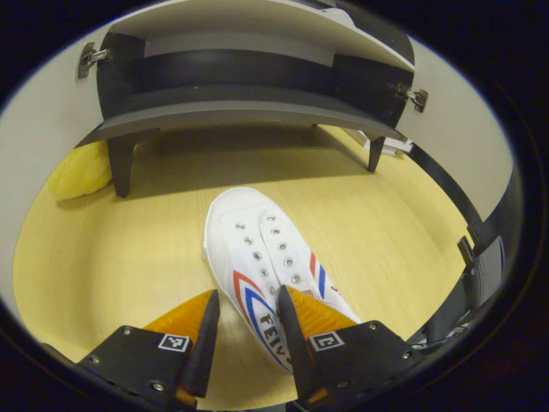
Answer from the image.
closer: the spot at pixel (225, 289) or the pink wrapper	Can't see any pink wrapper
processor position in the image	No processor visible
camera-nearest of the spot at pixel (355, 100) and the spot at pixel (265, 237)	The spot at pixel (265, 237)
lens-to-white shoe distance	15.7 centimetres
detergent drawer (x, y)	Not in the image
